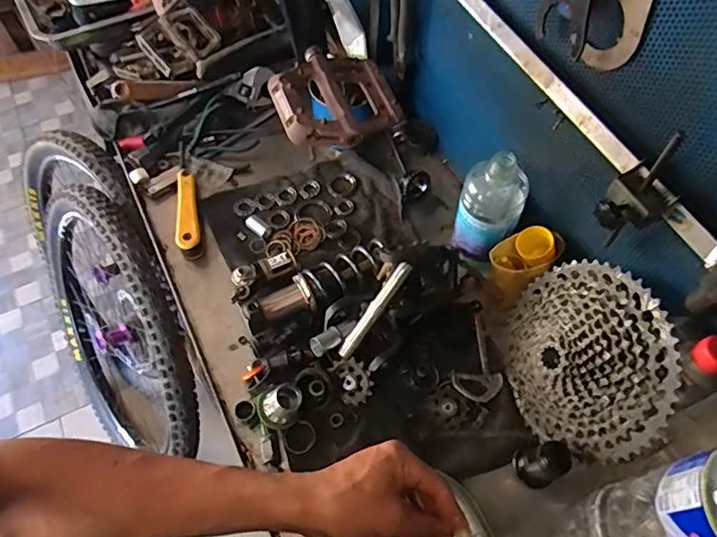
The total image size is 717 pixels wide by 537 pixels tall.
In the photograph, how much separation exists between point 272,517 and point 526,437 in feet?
1.044

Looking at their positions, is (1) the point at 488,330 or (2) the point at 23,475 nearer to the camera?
(2) the point at 23,475

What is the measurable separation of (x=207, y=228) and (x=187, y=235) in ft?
0.124

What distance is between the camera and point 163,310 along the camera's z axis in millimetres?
943

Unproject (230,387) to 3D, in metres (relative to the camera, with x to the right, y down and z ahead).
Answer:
(-0.146, 0.136, 0.605)

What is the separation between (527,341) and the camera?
586 millimetres

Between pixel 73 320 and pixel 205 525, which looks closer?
pixel 205 525

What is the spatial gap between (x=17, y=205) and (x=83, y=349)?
72.8cm

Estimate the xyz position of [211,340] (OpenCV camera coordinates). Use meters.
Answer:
(-0.179, 0.087, 0.642)

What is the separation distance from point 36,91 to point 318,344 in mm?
2111

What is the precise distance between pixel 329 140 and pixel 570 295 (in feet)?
0.961

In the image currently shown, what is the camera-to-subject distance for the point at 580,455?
1.729ft

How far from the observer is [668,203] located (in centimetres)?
43.6

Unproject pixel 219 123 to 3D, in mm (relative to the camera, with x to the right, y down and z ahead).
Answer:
(-209, -219, 798)

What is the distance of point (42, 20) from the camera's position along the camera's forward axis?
33.97 inches

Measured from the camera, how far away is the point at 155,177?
2.495 feet

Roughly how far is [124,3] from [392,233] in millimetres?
568

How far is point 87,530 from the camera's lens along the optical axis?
14.62 inches

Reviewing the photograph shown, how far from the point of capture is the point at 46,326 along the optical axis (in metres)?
1.547

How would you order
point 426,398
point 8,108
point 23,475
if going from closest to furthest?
point 23,475
point 426,398
point 8,108

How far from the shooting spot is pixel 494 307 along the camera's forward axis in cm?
65.2

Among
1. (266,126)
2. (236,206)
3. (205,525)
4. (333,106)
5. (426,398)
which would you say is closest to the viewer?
(205,525)
